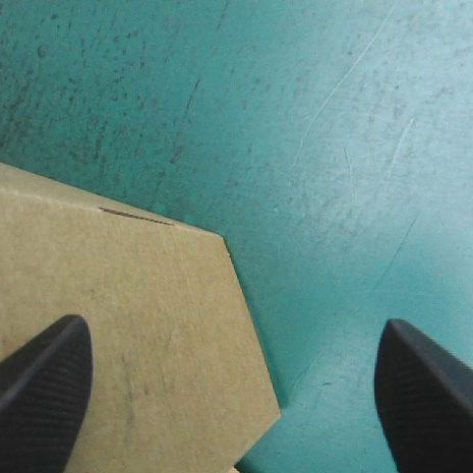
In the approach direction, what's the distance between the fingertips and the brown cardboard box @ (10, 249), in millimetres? 6
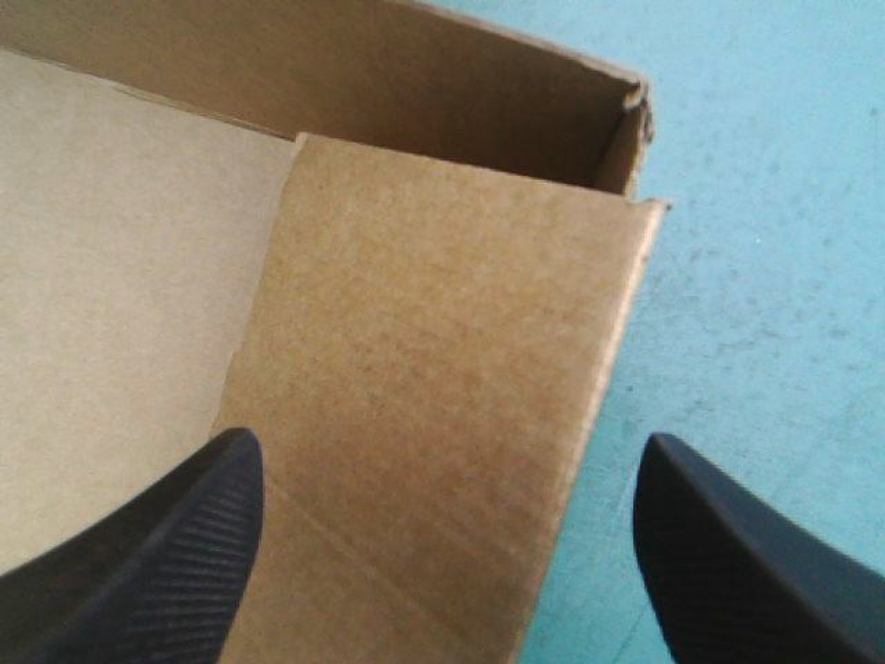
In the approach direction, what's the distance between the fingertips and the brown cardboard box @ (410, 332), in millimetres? 19
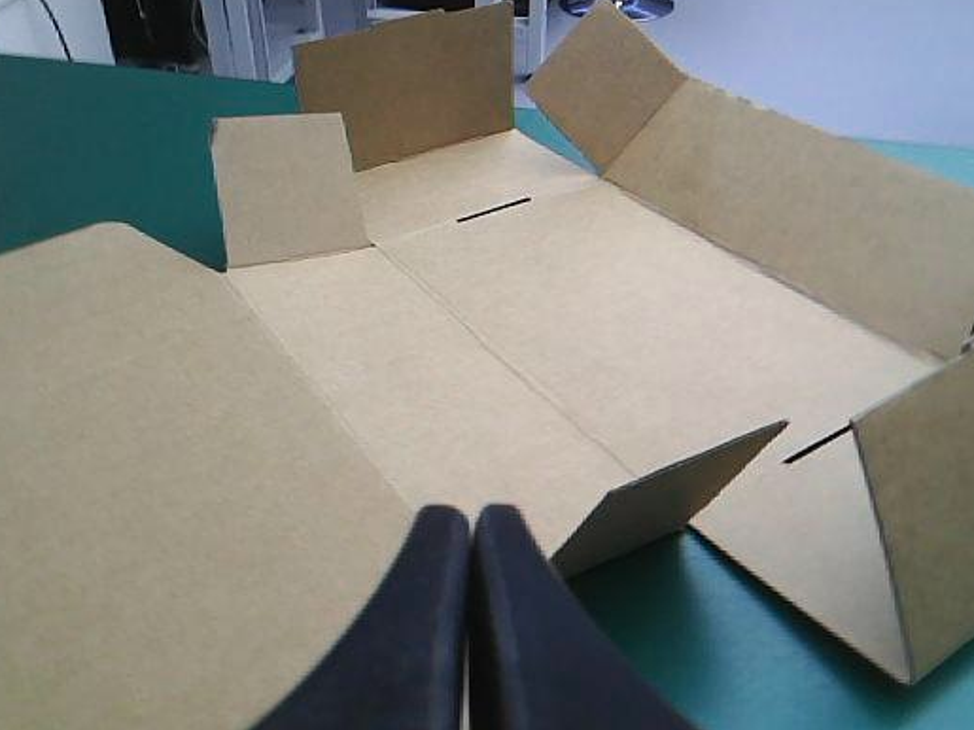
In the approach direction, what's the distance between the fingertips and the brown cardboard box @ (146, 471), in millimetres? 259
